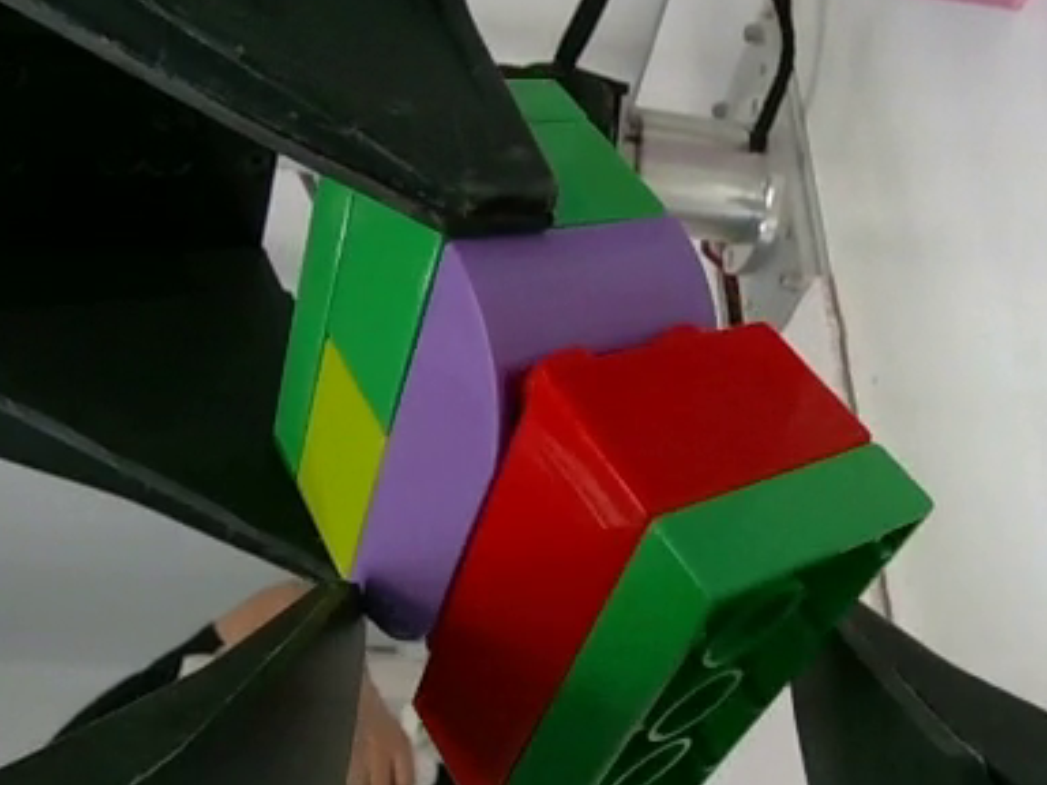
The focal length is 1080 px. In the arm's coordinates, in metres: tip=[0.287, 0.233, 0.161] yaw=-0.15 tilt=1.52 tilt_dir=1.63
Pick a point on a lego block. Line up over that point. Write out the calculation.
Lego block: at (639, 434)
Spot straight below the gripper: (574, 605)
Error right in the picture ≈ 0.054 m
Error up in the picture ≈ -0.004 m
Picture right, in the arm's axes = (cos(yaw), sin(yaw)) = (cos(-0.15), sin(-0.15)) = (0.989, -0.149)
Picture up, in the arm's axes = (-sin(yaw), cos(yaw)) = (0.149, 0.989)
Move = error right × picture right + error up × picture up = 0.054 × (0.989, -0.149) + (-0.004) × (0.149, 0.989) = (0.053, -0.012) m
Goal = tip + move = (0.287, 0.233) + (0.053, -0.012) = (0.340, 0.221) m
Length of the move = √(0.053² + (-0.012)²) = 0.054 m
Lined up before the move (within 0.02 m)? 0.054 ≥ 0.02, so no
